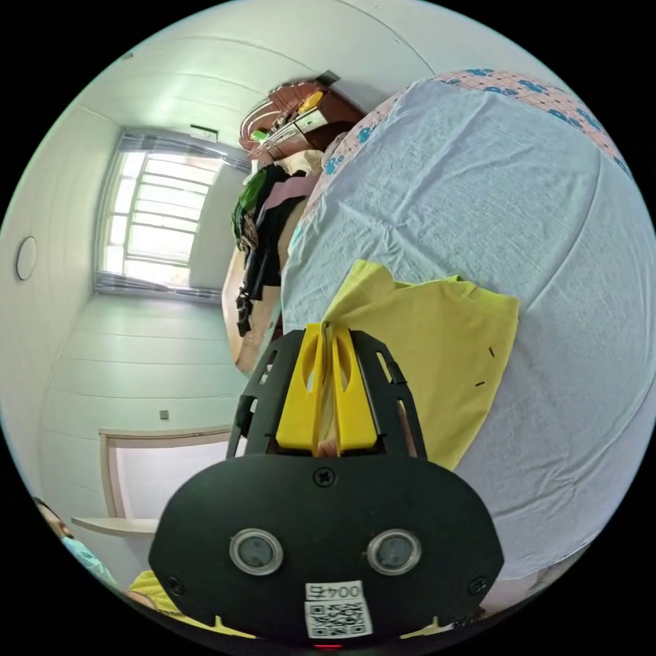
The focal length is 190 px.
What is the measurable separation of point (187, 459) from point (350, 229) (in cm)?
274.3

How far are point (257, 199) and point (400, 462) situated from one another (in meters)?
1.72

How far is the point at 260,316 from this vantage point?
177.9cm

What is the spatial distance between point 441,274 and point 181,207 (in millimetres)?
4057

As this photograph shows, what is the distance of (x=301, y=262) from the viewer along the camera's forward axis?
2.066ft

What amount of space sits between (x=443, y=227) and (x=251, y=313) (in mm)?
1816

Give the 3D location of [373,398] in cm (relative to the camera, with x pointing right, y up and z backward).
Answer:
(1.8, -2.6, -7.4)

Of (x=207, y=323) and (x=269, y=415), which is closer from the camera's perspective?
(x=269, y=415)

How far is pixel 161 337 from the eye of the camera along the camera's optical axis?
2428 mm

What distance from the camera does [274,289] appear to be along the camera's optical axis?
5.407ft

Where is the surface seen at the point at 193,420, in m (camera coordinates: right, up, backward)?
(-1.720, -1.094, -1.905)

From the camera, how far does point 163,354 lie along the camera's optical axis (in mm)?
2262

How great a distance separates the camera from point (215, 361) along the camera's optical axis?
277.6 centimetres

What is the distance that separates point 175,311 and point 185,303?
1.189ft

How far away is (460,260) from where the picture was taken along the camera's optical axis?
280 mm

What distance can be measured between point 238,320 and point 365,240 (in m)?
1.85

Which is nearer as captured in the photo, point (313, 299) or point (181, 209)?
point (313, 299)

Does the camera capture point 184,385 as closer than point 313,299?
No

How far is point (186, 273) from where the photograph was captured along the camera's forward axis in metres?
3.04

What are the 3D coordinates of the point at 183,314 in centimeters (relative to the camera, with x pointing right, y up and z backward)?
(-283.7, 36.6, -306.0)

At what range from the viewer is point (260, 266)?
1.59m

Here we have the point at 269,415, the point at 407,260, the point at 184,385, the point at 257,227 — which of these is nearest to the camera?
the point at 269,415

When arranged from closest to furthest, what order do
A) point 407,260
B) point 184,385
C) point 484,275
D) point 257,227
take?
point 484,275 < point 407,260 < point 257,227 < point 184,385
